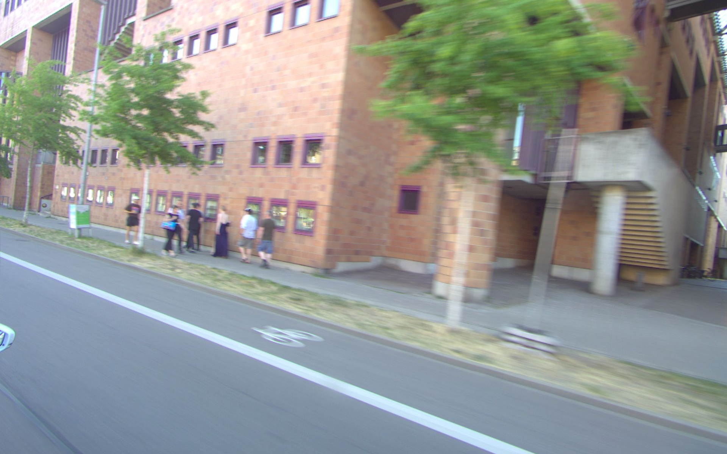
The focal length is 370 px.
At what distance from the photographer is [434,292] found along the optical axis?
31.3 feet

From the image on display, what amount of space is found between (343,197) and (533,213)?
11445mm

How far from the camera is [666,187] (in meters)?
13.4

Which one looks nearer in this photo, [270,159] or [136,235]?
[270,159]

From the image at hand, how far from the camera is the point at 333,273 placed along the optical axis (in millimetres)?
11544

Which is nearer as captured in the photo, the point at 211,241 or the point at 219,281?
the point at 219,281

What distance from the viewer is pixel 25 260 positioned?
9132mm

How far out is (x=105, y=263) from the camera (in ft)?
33.9

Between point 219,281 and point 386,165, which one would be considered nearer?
point 219,281

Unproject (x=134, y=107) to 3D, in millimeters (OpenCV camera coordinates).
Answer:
(-6531, -3545, 10592)

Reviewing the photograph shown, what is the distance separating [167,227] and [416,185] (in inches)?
328

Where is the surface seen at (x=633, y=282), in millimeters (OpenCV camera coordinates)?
(11673, 1884, 16274)

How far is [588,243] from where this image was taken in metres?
14.6

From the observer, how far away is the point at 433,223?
13115 mm

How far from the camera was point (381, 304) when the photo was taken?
26.0 ft

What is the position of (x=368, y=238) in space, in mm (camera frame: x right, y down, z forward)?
(112, 63, 12924)

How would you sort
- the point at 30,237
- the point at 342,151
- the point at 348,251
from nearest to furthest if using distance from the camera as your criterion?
the point at 342,151 < the point at 348,251 < the point at 30,237

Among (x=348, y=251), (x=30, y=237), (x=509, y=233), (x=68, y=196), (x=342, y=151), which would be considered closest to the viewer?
(x=342, y=151)

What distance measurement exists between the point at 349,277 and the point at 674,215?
13.6m

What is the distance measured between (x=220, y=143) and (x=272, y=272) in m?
6.06

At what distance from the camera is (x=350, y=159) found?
11630mm

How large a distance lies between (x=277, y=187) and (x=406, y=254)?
504 centimetres

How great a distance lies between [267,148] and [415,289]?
22.1ft
